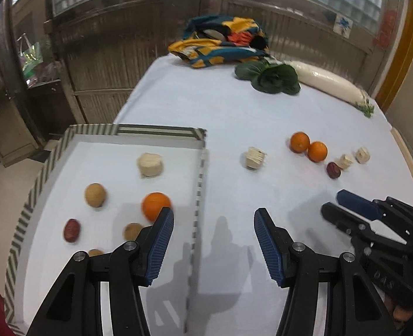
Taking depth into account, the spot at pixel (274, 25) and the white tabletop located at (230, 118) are 498 millimeters apart.
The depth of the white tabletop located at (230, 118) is 301 millimeters.
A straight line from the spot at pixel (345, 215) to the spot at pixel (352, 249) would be 110 millimeters long.
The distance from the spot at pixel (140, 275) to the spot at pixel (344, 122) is 494 millimeters.
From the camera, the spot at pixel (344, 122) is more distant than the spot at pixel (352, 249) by 179 millimeters.
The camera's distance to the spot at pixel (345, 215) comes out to 118 millimeters.
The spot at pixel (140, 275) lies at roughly 63 millimeters from the camera.
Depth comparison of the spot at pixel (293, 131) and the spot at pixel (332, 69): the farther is the spot at pixel (332, 69).
